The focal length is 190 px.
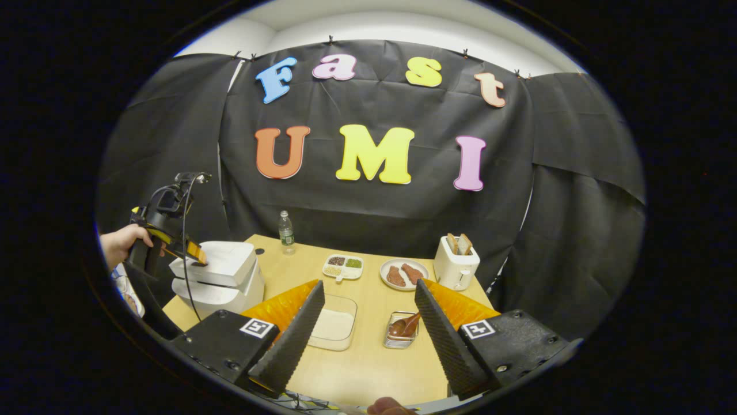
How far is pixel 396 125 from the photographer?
2.593 ft

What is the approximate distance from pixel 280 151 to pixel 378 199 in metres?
0.567

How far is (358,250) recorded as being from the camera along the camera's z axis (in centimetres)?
93.5

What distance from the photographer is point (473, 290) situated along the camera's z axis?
0.580 meters

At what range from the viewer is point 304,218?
2.962ft

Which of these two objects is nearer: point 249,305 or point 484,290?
point 249,305

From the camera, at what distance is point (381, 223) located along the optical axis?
89.3 centimetres

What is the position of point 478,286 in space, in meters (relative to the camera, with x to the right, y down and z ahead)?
(0.433, 0.345, 0.597)

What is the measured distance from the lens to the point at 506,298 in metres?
0.769

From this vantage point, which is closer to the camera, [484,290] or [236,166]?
[236,166]

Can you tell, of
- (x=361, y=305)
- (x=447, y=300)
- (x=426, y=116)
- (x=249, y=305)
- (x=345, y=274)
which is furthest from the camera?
(x=426, y=116)

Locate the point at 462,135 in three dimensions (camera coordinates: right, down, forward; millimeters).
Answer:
(449, -419, 761)

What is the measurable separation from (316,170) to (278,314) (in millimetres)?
843

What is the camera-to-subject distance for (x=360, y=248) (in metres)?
0.932

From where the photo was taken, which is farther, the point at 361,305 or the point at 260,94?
the point at 260,94

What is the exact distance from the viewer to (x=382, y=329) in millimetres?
424

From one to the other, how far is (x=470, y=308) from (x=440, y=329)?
25mm

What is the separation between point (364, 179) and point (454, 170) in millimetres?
433

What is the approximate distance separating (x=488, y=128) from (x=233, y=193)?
4.724ft

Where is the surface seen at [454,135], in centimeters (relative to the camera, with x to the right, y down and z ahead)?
(41.1, -42.0, 77.0)

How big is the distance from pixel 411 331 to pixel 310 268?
0.498 m

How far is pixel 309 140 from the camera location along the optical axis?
2.645ft

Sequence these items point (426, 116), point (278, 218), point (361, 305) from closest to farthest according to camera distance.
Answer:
point (361, 305) < point (426, 116) < point (278, 218)
